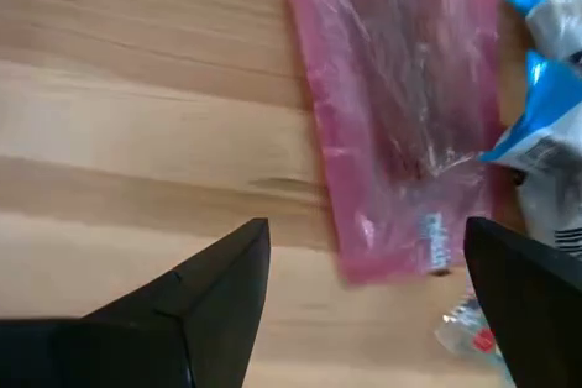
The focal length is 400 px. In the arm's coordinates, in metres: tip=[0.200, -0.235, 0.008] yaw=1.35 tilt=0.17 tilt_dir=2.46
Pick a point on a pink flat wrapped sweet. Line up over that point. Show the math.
Pink flat wrapped sweet: pixel (392, 92)
Where the gripper would land: (367, 218)
Gap right in the picture ≈ 0.006 m
Gap up in the picture ≈ 0.037 m
Picture right, in the arm's axes = (cos(yaw), sin(yaw)) = (cos(1.35), sin(1.35)) = (0.219, 0.976)
Picture up, in the arm's axes = (-sin(yaw), cos(yaw)) = (-0.976, 0.219)
Move = gap right × picture right + gap up × picture up = 0.006 × (0.219, 0.976) + 0.037 × (-0.976, 0.219) = (-0.035, 0.014) m
Target = tip + move = (0.200, -0.235) + (-0.035, 0.014) = (0.165, -0.221) m
Distance to move = √((-0.035)² + 0.014²) = 0.038 m
Lined up to begin with (within 0.02 m)? 0.038 ≥ 0.02, so no
